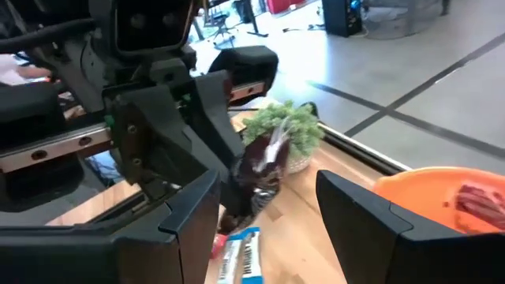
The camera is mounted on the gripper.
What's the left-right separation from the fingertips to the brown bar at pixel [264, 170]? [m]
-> 0.005 m left
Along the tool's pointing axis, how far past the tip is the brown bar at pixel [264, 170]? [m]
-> 0.006 m
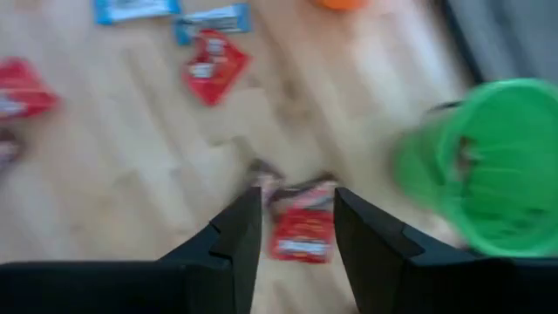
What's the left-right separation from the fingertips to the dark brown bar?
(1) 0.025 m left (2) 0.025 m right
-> 1
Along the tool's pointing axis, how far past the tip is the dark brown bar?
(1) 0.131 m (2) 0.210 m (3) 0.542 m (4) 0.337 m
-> 2
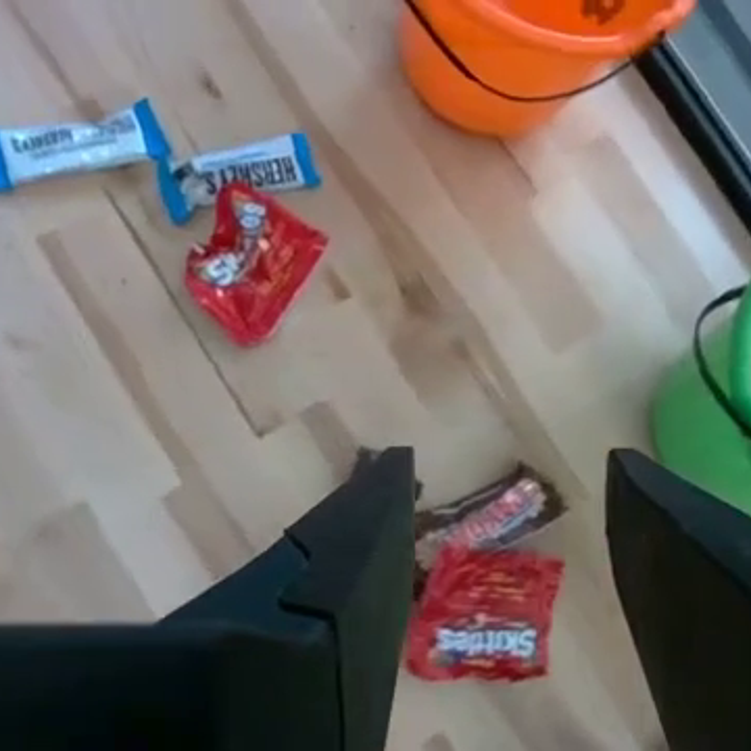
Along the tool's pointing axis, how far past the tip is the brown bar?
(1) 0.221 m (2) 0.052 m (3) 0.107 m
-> 1
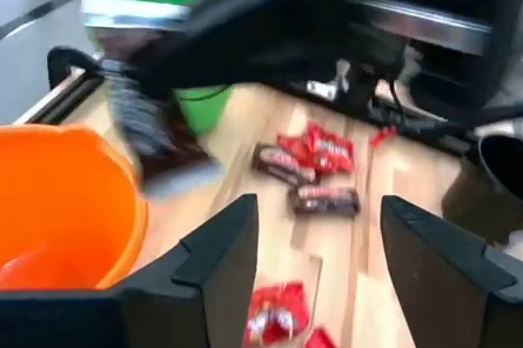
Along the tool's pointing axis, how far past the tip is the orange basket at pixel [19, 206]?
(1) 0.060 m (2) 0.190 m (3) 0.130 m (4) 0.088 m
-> 2
